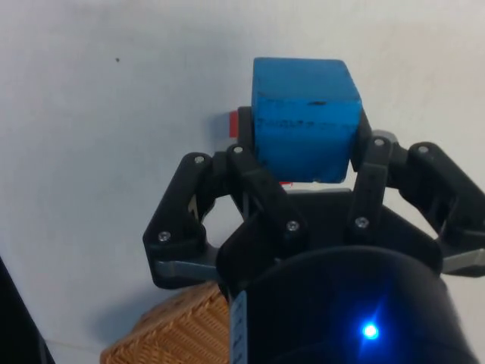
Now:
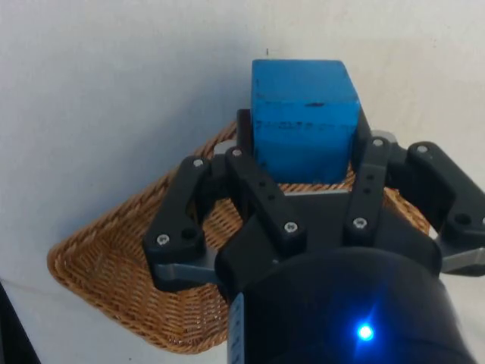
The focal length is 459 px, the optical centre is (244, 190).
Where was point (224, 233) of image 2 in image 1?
hidden
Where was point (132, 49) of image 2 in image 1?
hidden
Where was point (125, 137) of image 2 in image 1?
hidden
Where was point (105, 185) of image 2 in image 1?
[142, 294]
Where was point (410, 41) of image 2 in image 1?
hidden
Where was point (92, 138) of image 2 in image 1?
[134, 264]
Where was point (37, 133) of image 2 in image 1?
[92, 262]
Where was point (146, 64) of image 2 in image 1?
hidden
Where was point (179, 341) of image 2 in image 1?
out of view
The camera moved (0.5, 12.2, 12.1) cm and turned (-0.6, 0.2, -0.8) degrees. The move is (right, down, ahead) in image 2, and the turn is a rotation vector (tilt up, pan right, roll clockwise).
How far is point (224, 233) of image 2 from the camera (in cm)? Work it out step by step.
Match in image 1: hidden, so can't triangulate
Estimated depth ≈ 44.7 cm
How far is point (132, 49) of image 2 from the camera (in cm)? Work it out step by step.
Match in image 1: hidden, so can't triangulate
Estimated depth ≈ 35.2 cm
